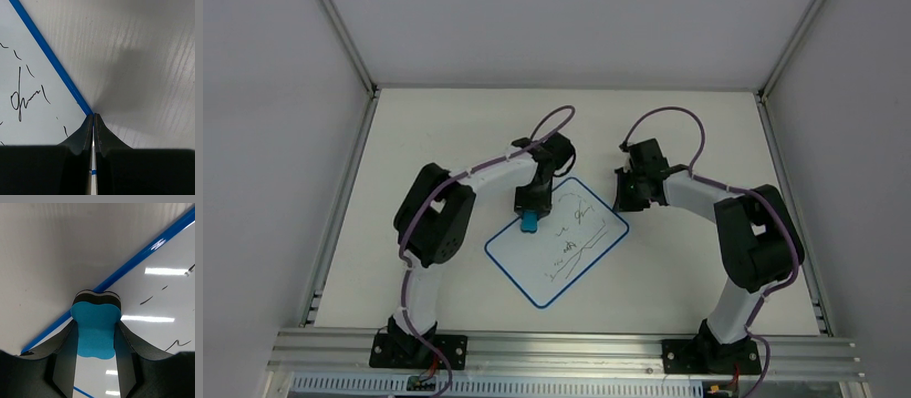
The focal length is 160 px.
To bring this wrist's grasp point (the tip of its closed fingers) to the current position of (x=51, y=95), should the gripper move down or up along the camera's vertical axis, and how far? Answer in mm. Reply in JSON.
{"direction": "up", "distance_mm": 22}

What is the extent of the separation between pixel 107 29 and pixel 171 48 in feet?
0.161

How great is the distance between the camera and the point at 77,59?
13.6 centimetres

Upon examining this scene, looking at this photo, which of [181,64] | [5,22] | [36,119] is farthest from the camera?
[36,119]

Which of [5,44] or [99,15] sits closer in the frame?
[99,15]

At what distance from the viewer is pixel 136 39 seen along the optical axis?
11.8 centimetres

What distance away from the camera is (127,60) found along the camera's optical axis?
0.125m

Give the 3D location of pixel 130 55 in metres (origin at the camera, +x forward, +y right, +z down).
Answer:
(0.123, 0.025, -0.032)

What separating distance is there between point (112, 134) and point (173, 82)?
65 millimetres

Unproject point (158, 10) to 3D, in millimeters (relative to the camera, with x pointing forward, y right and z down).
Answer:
(108, 41, -59)

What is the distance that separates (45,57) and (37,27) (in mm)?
25

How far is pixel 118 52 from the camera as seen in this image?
0.409 feet

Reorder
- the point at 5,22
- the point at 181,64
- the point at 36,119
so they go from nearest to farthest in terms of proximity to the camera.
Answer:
the point at 181,64
the point at 5,22
the point at 36,119

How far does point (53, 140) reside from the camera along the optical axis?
17.9 cm

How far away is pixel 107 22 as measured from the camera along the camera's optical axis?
119mm

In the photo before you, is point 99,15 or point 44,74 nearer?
point 99,15

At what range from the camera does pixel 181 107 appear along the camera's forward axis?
128mm

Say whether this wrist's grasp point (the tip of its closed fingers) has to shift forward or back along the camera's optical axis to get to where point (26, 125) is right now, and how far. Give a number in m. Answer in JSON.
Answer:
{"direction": "forward", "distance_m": 0.034}

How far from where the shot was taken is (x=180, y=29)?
0.355ft

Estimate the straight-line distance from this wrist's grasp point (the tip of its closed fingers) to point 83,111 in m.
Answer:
0.012

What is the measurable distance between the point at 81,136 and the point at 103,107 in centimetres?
5.7

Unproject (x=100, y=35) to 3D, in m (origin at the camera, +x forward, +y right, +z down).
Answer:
(0.124, 0.002, -0.049)

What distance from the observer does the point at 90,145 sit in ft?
0.271

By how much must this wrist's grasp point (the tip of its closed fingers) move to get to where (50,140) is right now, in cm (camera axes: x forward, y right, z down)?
(3.1, -5.0, 3.0)

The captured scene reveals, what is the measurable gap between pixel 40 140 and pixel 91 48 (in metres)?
0.122

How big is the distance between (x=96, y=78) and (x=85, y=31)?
3.9 centimetres

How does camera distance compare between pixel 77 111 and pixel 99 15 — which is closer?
pixel 99 15
